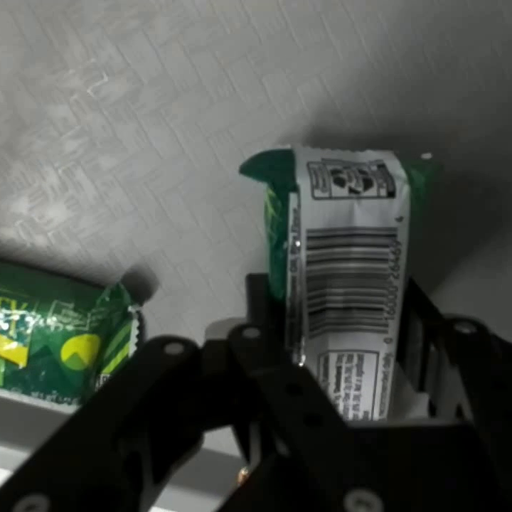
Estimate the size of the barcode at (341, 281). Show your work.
Real size ≈ 2.6 cm
Edge pixels: (306, 282), (400, 280)
Size in the image = √((400 − 306)² + (282 − 280)²) = 94 px
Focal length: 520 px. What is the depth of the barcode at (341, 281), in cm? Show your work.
Distance = focal length × real size ÷ size in the image = 520 × 2.6 ÷ 94 = 14.4 cm
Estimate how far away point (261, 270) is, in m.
0.185
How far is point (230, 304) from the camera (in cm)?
18.9
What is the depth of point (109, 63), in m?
0.165
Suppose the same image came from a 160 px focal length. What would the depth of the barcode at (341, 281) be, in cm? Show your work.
Distance = focal length × real size ÷ size in the image = 160 × 2.6 ÷ 94 = 4.4 cm
